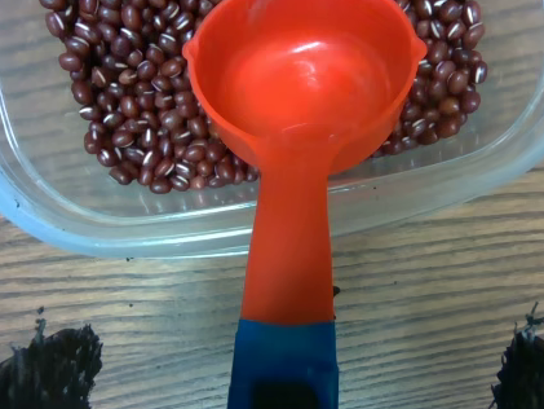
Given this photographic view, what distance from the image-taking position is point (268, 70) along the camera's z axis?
0.423 feet

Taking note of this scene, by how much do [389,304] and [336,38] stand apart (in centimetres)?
11.0

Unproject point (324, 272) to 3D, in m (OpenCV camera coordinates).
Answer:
(0.011, 0.014, 0.087)

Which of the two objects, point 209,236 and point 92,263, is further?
point 92,263

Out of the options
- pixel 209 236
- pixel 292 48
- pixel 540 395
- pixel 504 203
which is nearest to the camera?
pixel 540 395

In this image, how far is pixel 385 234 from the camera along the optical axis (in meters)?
0.174

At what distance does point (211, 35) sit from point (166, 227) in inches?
2.26

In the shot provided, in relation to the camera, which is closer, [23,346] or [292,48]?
[292,48]

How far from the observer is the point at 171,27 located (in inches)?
5.61

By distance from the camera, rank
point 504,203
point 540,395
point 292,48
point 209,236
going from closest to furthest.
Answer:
point 540,395 → point 209,236 → point 292,48 → point 504,203

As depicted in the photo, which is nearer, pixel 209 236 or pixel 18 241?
pixel 209 236

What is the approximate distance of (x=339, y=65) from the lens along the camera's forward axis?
0.127 meters

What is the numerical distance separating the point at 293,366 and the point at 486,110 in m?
0.138

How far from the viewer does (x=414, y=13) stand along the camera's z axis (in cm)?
13.1

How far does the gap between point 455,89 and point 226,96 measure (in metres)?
0.072

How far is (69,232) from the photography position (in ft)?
0.343

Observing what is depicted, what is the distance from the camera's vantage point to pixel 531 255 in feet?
0.558

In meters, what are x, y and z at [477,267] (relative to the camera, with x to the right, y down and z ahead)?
(0.087, 0.027, 0.172)

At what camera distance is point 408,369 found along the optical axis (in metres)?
0.178

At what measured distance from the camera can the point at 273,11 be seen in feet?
0.418

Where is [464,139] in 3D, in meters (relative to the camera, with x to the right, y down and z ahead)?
(0.080, -0.027, 0.167)

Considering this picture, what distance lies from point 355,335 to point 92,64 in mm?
144

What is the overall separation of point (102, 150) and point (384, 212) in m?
0.092
